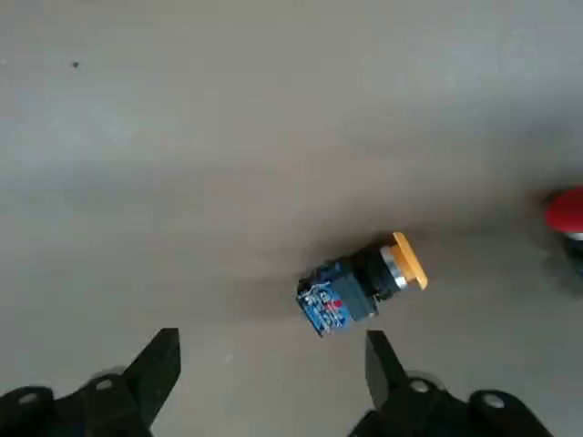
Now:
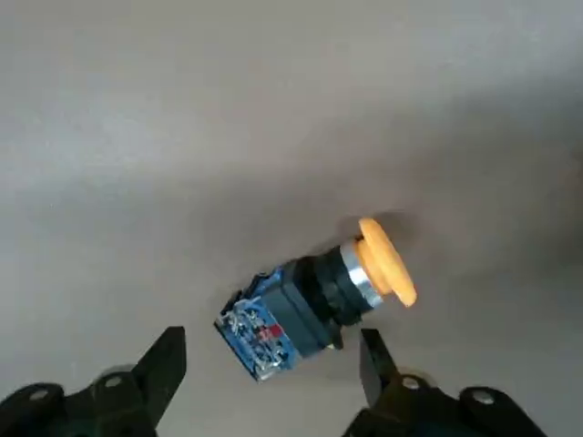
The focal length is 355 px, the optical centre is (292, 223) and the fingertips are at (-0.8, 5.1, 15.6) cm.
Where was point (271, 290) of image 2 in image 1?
[338, 278]
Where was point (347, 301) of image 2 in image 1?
[385, 285]
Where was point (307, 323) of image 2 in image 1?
[360, 299]
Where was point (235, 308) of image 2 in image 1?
[312, 289]
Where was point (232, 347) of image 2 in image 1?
[307, 314]
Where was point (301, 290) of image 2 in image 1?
[357, 279]
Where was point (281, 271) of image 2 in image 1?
[340, 265]
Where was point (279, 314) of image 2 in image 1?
[342, 293]
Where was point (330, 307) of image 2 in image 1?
[374, 289]
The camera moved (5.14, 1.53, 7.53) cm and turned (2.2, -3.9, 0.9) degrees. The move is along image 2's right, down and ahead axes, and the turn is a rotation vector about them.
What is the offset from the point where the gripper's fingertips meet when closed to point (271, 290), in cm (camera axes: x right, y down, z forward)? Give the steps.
Match in image 1: (338, 278)
Lens distortion: small
Without the rotation = (338, 278) rotated by (-2.2, 3.9, -0.9) degrees = (364, 292)
Disparity in x = 364 − 271 = 93 px
Pixels from centre = 364 − 292 = 72 px
Depth = (focal length × move right − pixels from centre × move ahead) / disparity = (355 × 5.14 − 72 × 7.53) / 93 = (1824.7 − 542.16) / 93 = 1282.54 / 93 = 13.8 cm
Right of the camera = (x − centre x) × depth / focal length = (271 − 292) × 13.8 / 355 = -0.8 cm
Down from the camera = (y − centre y) × depth / focal length = (290 − 223) × 13.8 / 355 = 2.6 cm
Offset = (right, down, depth) − fingertips = (-0.8, 2.6, 13.8) − (-0.8, 5.1, 15.6) = (0.0, -2.5, -1.8) cm
Between the fingers? no
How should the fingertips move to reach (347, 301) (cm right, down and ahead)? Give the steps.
Match in image 1: (385, 285)
Lens distortion: small
Without the rotation = (385, 285) rotated by (-2.2, 3.9, -0.9) degrees = (413, 299)
Disparity in x = 413 − 347 = 66 px
Pixels from centre = 413 − 292 = 121 px
Depth = (focal length × move right − pixels from centre × move ahead) / disparity = (355 × 5.14 − 121 × 7.53) / 66 = (1824.7 − 911.13) / 66 = 913.57 / 66 = 13.8 cm
Right of the camera = (x − centre x) × depth / focal length = (347 − 292) × 13.8 / 355 = 2.1 cm
Down from the camera = (y − centre y) × depth / focal length = (301 − 223) × 13.8 / 355 = 3.0 cm
Offset = (right, down, depth) − fingertips = (2.1, 3.0, 13.8) − (-0.8, 5.1, 15.6) = (2.9, -2.1, -1.8) cm
Between the fingers? no
